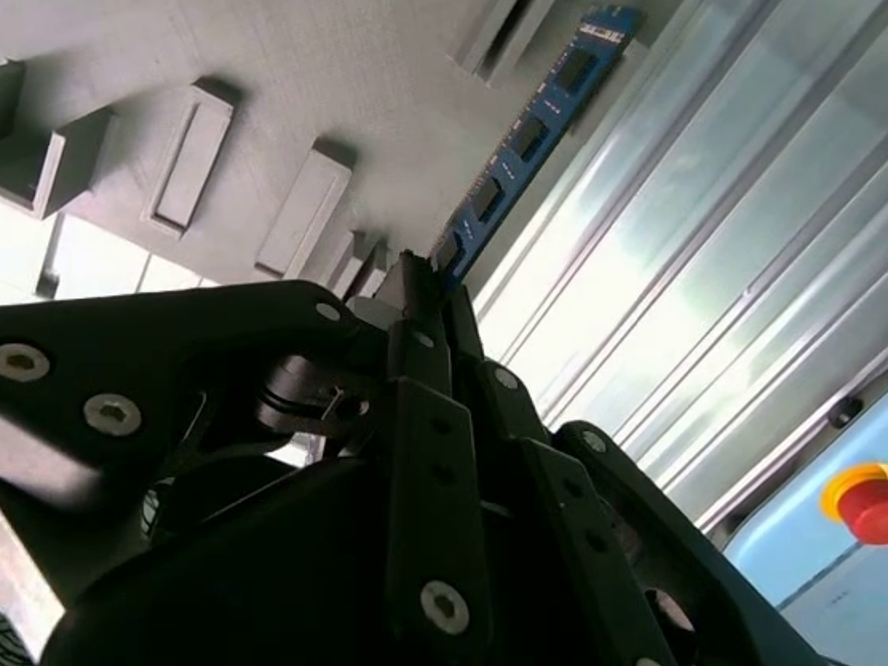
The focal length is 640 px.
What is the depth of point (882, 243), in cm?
26.4
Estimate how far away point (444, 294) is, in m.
0.153
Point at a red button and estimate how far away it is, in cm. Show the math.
Position in the image: (866, 505)
Endpoints: (864, 483), (864, 543)
Size in the image = 543 - 483 = 60 px
Real size ≈ 2.7 cm
Depth = focal length · real size / size in the image = 640 · 2.7 / 60 = 28.8 cm
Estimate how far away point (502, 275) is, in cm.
27.3
